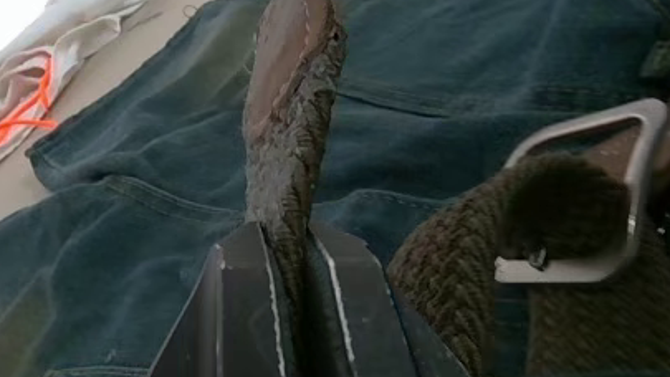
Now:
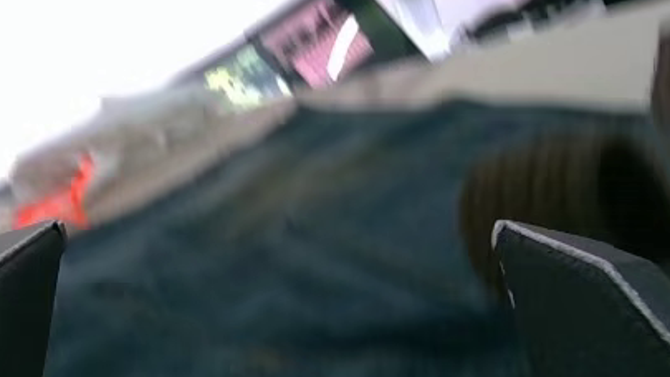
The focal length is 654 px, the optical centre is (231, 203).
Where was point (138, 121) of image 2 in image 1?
[87, 6]
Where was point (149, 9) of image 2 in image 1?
out of view
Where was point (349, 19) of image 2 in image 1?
out of view
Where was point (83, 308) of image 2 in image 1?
[81, 198]
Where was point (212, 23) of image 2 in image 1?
out of view
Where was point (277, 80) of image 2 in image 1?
out of view
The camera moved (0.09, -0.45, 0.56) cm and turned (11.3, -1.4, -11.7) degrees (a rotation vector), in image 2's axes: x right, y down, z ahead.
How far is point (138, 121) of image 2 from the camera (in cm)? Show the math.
In image 1: (87, 6)
Lens distortion: small
Without the rotation = (87, 6) rotated by (-11.3, 1.4, 11.7) degrees = (137, 118)
Parallax in y = 118 - 121 = -3 px, too small to triangulate
Estimated depth: about 69.9 cm
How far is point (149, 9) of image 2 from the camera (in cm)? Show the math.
In image 1: out of view, so can't triangulate
Estimated depth: about 106.3 cm
